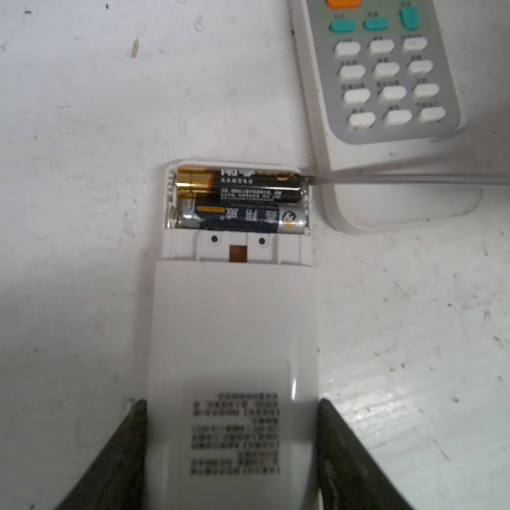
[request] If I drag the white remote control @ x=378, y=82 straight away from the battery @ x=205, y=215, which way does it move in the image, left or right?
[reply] Right.
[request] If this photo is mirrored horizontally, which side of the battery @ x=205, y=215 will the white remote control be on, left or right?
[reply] Left.
